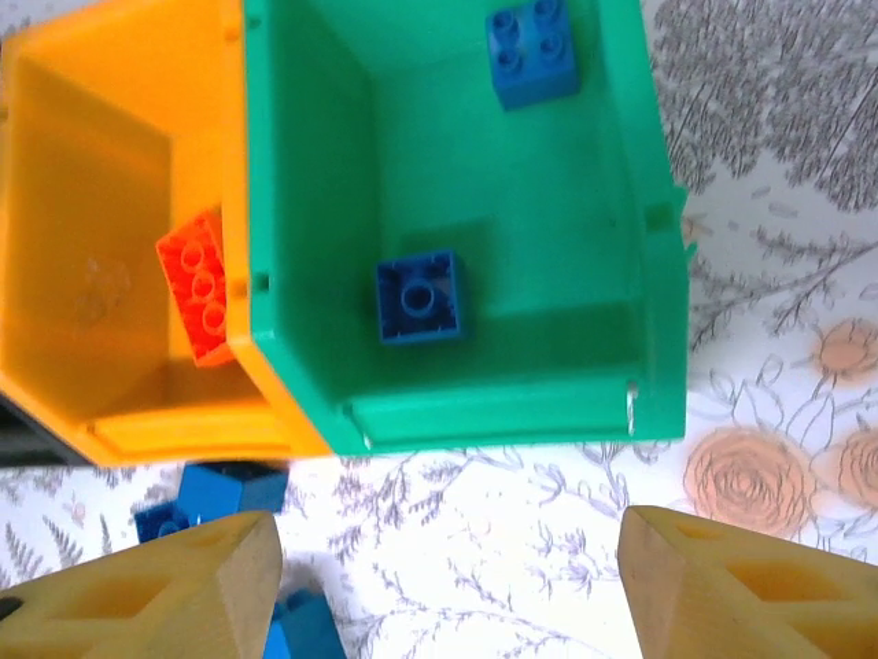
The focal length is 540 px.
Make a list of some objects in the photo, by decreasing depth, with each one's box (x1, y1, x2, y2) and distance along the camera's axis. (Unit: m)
orange plastic bin: [0, 0, 329, 465]; 0.256 m
red toy brick: [156, 210, 233, 367]; 0.244 m
green plastic bin: [246, 0, 687, 454]; 0.241 m
blue toy brick: [177, 461, 288, 524]; 0.218 m
blue toy brick: [263, 589, 346, 659]; 0.211 m
blue toy brick: [377, 251, 464, 345]; 0.207 m
blue toy brick: [486, 0, 582, 110]; 0.202 m

